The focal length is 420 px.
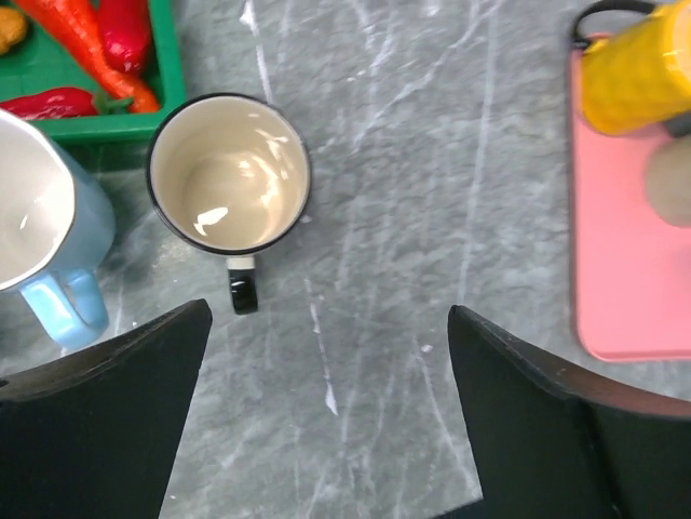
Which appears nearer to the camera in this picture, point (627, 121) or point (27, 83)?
point (27, 83)

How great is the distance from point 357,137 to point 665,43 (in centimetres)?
24.1

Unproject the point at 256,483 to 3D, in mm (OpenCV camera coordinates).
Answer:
(-64, 161, 305)

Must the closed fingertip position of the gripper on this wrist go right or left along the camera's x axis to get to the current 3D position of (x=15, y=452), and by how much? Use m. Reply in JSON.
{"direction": "left", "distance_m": 0.044}

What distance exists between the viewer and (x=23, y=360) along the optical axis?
272 millimetres

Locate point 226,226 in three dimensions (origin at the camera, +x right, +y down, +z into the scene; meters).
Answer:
(-0.085, -0.026, 0.306)

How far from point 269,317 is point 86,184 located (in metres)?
0.151

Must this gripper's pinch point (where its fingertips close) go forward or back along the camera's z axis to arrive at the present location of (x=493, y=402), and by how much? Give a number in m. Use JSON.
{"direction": "back", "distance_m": 0.047}

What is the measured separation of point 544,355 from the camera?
97mm

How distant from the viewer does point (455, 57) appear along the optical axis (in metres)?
0.368

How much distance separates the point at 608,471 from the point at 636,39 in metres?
0.397

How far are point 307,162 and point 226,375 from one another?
0.543 ft

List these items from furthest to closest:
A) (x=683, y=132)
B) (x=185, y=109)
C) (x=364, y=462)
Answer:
(x=683, y=132), (x=364, y=462), (x=185, y=109)

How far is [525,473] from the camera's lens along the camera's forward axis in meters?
0.085

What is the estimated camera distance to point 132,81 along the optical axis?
0.275 m

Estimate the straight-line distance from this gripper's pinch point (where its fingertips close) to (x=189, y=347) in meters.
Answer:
0.047

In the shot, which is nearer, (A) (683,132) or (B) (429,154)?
(B) (429,154)

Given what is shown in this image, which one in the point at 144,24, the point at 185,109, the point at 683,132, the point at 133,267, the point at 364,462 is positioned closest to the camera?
the point at 185,109

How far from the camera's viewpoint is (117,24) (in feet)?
0.823

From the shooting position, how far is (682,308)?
415mm

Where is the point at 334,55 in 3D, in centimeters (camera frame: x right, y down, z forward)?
(-0.8, -16.6, 33.9)

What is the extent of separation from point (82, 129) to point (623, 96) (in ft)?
1.336

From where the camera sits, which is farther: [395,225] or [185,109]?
[395,225]

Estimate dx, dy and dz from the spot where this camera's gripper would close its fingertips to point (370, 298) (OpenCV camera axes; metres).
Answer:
(0.027, 0.011, 0.186)

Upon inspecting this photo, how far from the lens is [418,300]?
1.134 feet

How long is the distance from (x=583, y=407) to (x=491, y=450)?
4.7 cm

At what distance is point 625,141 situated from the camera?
0.409 m
